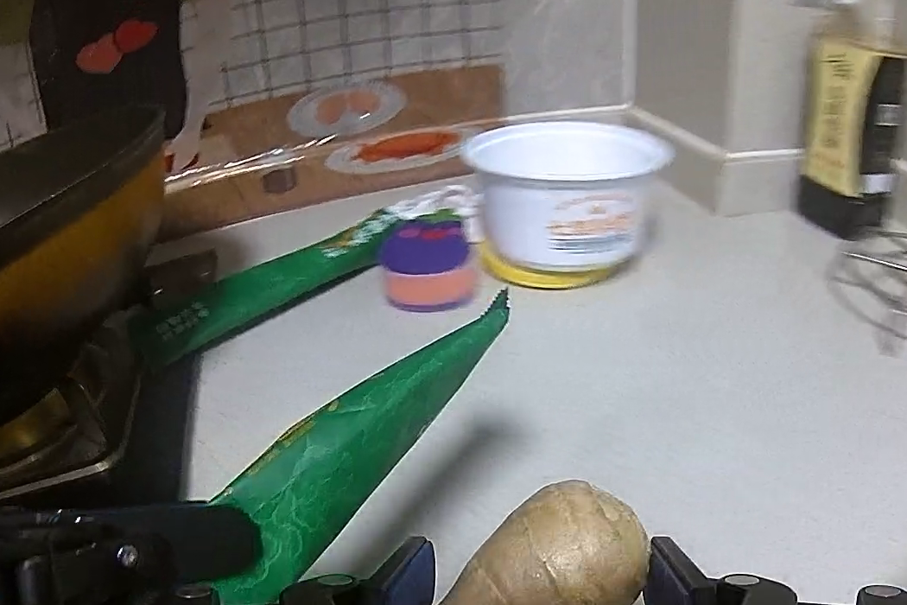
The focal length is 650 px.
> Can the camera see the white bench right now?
yes
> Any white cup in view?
yes
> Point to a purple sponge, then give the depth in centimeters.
[431, 264], 44 centimetres
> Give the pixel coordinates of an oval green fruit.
I can't see the oval green fruit here.
